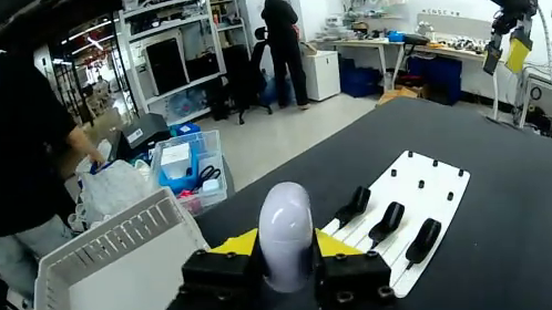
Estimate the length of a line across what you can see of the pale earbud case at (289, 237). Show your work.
Real span ≈ 2.3 cm
Edges: (257, 237), (313, 237)
Span in the image = 313 - 257 = 56 px
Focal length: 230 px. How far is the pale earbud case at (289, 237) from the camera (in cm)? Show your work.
Depth = focal length · real span / span in the image = 230 · 2.3 / 56 = 9.4 cm
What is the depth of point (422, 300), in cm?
20.4
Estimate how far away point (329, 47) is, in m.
3.411
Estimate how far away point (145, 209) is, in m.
0.342
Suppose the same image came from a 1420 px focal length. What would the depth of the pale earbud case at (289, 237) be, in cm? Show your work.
Depth = focal length · real span / span in the image = 1420 · 2.3 / 56 = 58.3 cm
